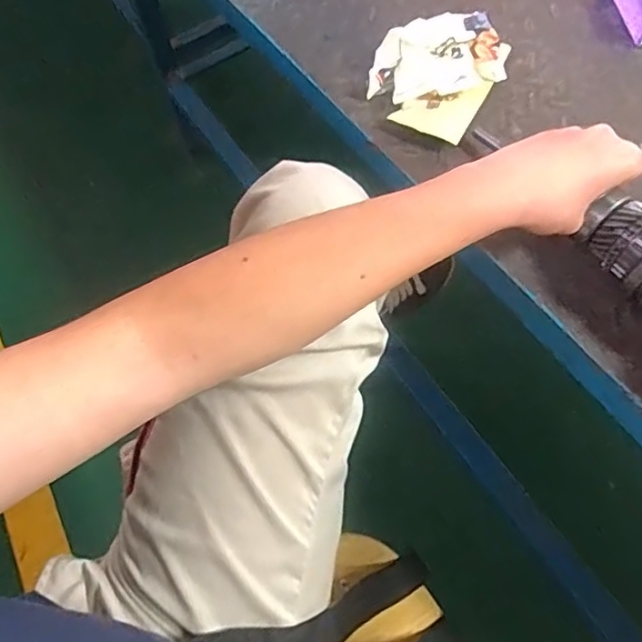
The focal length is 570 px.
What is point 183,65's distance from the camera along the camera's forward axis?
4.254 feet

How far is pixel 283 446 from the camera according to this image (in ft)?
1.373

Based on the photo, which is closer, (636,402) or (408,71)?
(636,402)

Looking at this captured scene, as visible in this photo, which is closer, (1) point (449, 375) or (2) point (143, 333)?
(2) point (143, 333)

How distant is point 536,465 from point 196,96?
110.5 cm

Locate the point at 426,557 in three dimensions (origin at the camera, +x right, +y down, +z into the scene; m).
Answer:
(0.145, 0.327, 0.880)

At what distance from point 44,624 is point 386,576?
365 millimetres

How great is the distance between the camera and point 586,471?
83.2 cm

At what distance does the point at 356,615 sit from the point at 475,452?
384mm

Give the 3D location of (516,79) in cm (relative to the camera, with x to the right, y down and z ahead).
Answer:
(19.2, -24.2, 55.0)

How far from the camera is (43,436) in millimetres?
282

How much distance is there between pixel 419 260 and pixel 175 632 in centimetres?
32.3

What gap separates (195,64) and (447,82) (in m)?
0.920

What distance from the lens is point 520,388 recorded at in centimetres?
86.2

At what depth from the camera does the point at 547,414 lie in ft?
2.793

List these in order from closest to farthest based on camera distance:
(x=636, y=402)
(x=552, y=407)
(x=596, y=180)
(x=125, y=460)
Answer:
(x=596, y=180) → (x=636, y=402) → (x=125, y=460) → (x=552, y=407)

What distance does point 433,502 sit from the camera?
888 millimetres

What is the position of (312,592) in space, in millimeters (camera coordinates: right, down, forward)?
(-10, 204, 472)

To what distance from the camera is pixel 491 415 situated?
34.52 inches

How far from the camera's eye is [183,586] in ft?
1.393

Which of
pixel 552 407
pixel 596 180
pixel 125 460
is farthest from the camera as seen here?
pixel 552 407

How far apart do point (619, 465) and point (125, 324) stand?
723 mm

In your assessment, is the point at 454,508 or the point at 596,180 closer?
the point at 596,180
